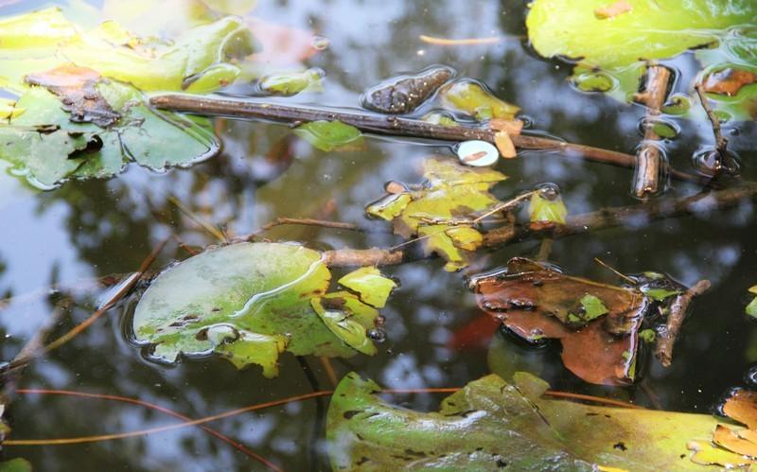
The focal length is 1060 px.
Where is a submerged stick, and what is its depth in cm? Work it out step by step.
Position in the image: (388, 125)
Edge pixels: (153, 98), (702, 182)
Size in pixels = sqrt((702 - 153)^2 + (182 - 98)^2) = 555 px
True size ≈ 41.8 cm
Distance from the camera = focal length * true size / size in pixels = 1060 * 41.8 / 555 = 79.8 cm
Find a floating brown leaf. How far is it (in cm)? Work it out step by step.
Position in the image: (568, 316)
Edge pixels: (473, 278), (636, 348)
Size in pixels = sqrt((636 - 473)^2 + (348 - 278)^2) = 177 px
True size ≈ 11.0 cm
Distance from the camera = focal length * true size / size in pixels = 1060 * 11.0 / 177 = 65.9 cm
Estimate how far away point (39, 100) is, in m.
0.79
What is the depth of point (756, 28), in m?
0.88
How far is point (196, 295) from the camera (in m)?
0.65
